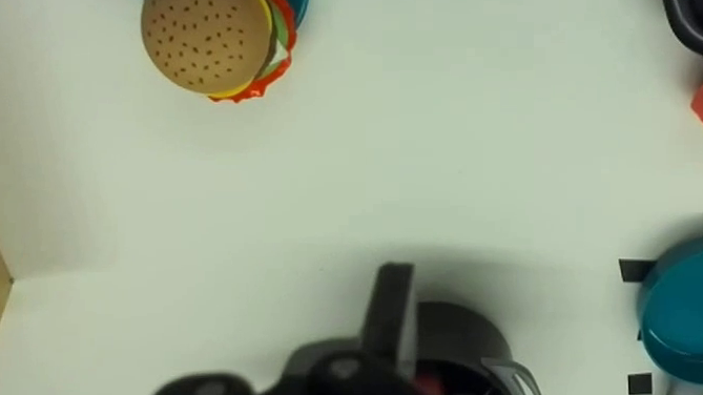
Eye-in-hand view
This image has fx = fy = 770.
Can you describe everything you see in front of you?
I'm looking down at a pale, plain surface with a toy burger near the top left, next to something blue that is mostly out of view. A round teal container sits at the right edge near some black marks, with parts of a black object and a red object above it. My dark gripper is at the bottom, over a dark round container with a grey handle.

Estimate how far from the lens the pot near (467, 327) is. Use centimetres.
50.9

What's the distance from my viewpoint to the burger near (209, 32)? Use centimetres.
42.3

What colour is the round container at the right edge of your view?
Teal blue

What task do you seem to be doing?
I seem to be reaching into or handling a dark pot-like container among toy kitchen items.

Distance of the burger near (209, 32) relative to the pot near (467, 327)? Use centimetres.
24.6

